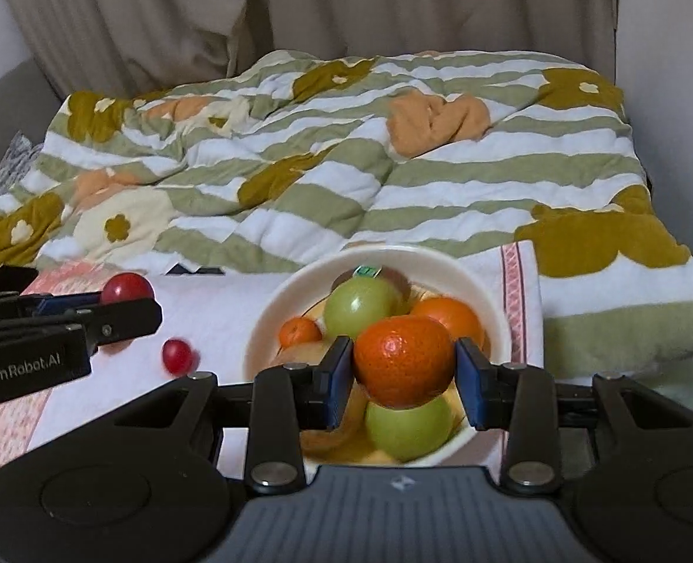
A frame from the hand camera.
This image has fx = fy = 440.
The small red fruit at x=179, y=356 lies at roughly 36.4 cm from the camera.
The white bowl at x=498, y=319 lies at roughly 29.5 cm from the camera.
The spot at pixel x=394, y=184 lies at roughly 78.8 cm from the camera.
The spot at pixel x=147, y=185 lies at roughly 99.7 cm from the camera.
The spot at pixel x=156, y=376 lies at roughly 37.8 cm from the camera.
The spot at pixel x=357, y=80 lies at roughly 109.2 cm from the camera.
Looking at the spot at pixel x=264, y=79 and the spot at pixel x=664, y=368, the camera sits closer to the spot at pixel x=664, y=368.
